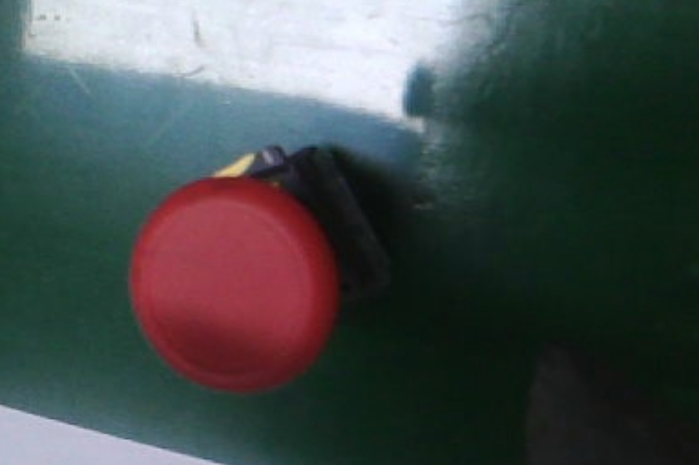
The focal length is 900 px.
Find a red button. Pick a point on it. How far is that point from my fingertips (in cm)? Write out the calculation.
Where the fingertips would meet: pixel (261, 420), depth ≈ 11.7 cm
Red button: pixel (234, 272), depth ≈ 16.2 cm
Forward = object depth − fingertip depth = 16.2 − 11.7 = 4.5 cm
Right of the fingertips ≈ -0.4 cm
Down from the fingertips ≈ -1.4 cm
Distance = √(forward² + right² + down²) = √(4.5² + (-0.4)² + (-1.4)²) = 4.7 cm
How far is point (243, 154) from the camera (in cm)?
23.0
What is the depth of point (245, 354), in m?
0.161
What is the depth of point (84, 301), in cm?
24.4
